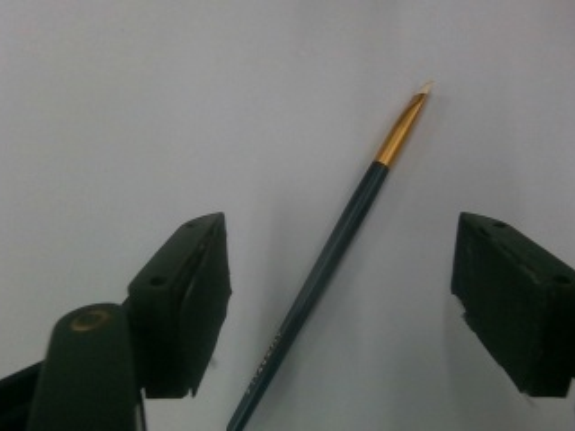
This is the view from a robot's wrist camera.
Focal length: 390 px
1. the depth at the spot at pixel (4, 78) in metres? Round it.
0.18 m
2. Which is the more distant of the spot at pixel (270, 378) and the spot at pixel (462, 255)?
The spot at pixel (270, 378)
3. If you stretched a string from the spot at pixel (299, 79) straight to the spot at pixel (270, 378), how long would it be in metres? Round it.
0.12 m
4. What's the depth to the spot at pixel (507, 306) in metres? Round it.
0.08 m
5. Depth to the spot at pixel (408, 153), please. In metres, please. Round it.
0.16 m
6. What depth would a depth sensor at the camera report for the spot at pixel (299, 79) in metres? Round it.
0.17 m
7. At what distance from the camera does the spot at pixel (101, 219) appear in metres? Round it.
0.16 m
